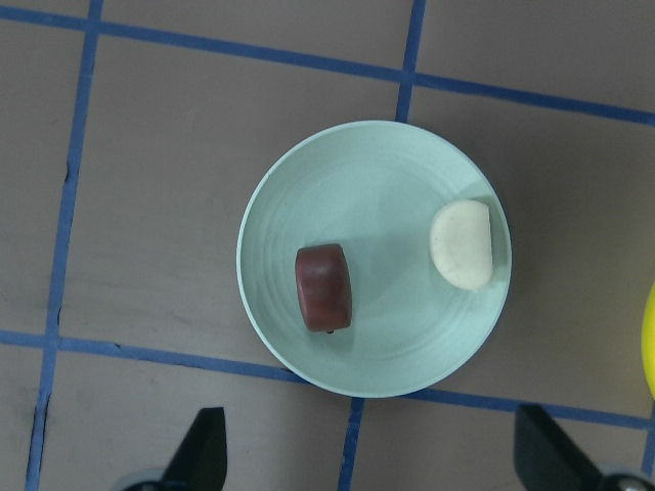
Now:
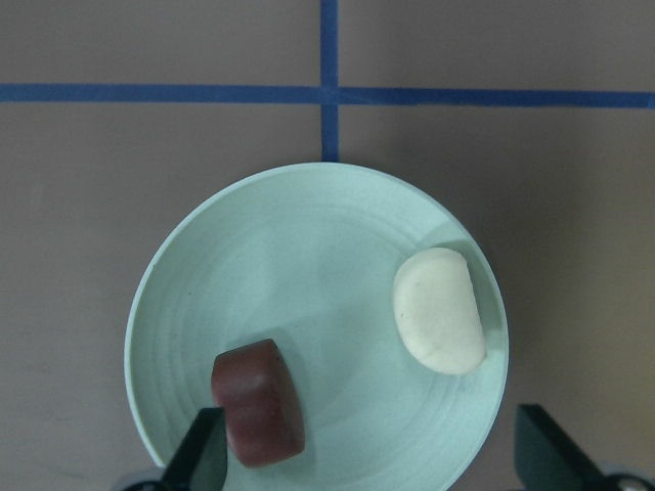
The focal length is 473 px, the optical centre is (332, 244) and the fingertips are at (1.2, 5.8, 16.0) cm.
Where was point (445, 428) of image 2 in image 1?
[453, 335]
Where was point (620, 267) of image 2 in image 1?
[608, 242]
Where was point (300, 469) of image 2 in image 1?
[341, 346]
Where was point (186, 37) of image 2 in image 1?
[314, 20]
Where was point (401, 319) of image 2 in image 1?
[435, 242]
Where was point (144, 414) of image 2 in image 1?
[244, 279]
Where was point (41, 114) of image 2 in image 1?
[203, 59]
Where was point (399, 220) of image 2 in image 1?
[444, 176]
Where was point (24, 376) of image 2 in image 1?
[161, 243]
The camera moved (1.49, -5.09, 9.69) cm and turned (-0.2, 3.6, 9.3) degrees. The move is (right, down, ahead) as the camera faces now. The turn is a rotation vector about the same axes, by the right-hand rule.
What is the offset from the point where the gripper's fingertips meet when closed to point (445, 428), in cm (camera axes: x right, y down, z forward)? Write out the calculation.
Match in image 1: (453, 335)
Lens distortion: small
Without the rotation = (453, 335) rotated by (0.2, -3.6, -9.3) degrees = (435, 314)
Disparity in y = 314 - 428 = -114 px
Pixels from centre = 314 - 244 = 70 px
Depth = (focal length * move down - pixels from centre * move ahead) / disparity = (473 * (-5.09) - 70 * 9.69) / (-114) = (-2407.57 - 678.3) / (-114) = -3085.87 / (-114) = 27.1 cm
Right of the camera = (x - centre x) * depth / focal length = (445 - 332) * 27.1 / 473 = 6.5 cm
Down from the camera = (y - centre y) * depth / focal length = (428 - 244) * 27.1 / 473 = 10.5 cm
Offset = (right, down, depth) - fingertips = (6.5, 10.5, 27.1) - (1.2, 5.8, 16.0) = (5.3, 4.7, 11.1) cm
Is that point where the fingertips would close? no
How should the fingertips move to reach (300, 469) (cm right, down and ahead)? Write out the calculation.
Match in image 1: (341, 346)
Lens distortion: small
Without the rotation = (341, 346) rotated by (0.2, -3.6, -9.3) degrees = (328, 344)
Disparity in y = 344 - 469 = -125 px
Pixels from centre = 344 - 244 = 100 px
Depth = (focal length * move down - pixels from centre * move ahead) / disparity = (473 * (-5.09) - 100 * 9.69) / (-125) = (-2407.57 - 969) / (-125) = -3376.57 / (-125) = 27.0 cm
Right of the camera = (x - centre x) * depth / focal length = (300 - 332) * 27.0 / 473 = -1.8 cm
Down from the camera = (y - centre y) * depth / focal length = (469 - 244) * 27.0 / 473 = 12.8 cm
Offset = (right, down, depth) - fingertips = (-1.8, 12.8, 27.0) - (1.2, 5.8, 16.0) = (-3.0, 7.0, 11.0) cm
Is that point where the fingertips would close? no
